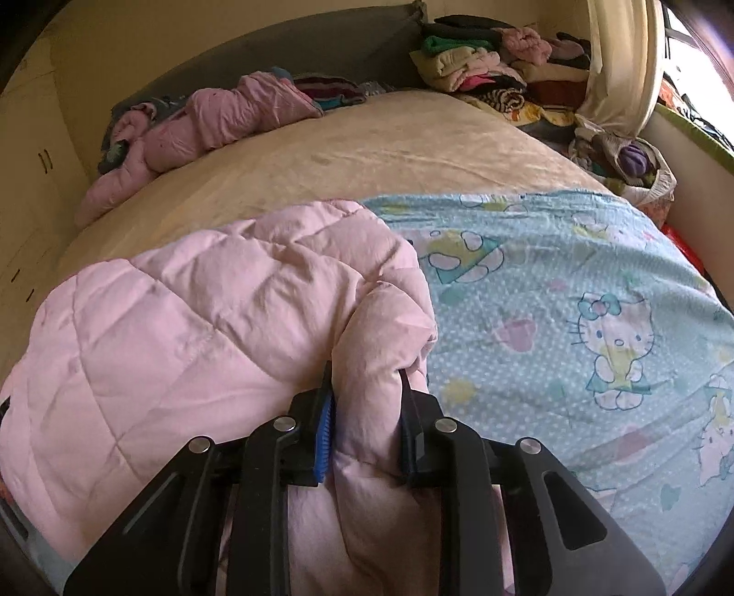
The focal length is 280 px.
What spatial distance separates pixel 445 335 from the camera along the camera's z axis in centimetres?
19.5

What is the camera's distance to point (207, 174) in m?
0.643

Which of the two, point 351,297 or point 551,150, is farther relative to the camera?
point 551,150

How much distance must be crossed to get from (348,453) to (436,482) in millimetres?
28

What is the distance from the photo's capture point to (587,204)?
27.7 cm

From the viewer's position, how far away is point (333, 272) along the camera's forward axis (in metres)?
0.131

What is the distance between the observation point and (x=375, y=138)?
0.557 metres

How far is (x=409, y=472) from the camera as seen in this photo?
0.062 m

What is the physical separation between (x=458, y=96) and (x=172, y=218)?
122.8 centimetres

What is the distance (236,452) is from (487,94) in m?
1.376

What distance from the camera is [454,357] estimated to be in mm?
182

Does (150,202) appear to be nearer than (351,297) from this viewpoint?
No

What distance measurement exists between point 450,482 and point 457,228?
0.830 ft

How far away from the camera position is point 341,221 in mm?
164

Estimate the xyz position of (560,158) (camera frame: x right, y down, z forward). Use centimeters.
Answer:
(38.5, -28.0, 40.2)

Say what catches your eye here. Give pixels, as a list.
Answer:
- quilt (184, 321)

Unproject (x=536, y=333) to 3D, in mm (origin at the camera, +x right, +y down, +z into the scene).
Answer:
(128, 24, 181)

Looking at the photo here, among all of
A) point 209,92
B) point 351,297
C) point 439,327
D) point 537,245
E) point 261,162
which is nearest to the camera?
point 351,297
